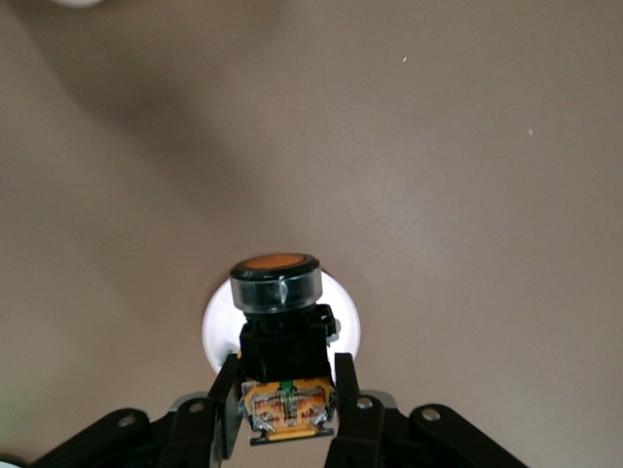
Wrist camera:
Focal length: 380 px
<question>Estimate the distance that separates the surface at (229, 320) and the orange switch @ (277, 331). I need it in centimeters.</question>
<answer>About 33.4 centimeters, straight-line.</answer>
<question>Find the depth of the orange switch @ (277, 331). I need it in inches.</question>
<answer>5.6 inches or so.</answer>
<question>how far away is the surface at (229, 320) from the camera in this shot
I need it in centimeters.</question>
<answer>The camera is 45.7 centimeters from the surface at (229, 320).</answer>
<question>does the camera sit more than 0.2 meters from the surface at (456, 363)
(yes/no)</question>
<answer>yes</answer>
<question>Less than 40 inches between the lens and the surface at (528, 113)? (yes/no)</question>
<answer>yes</answer>
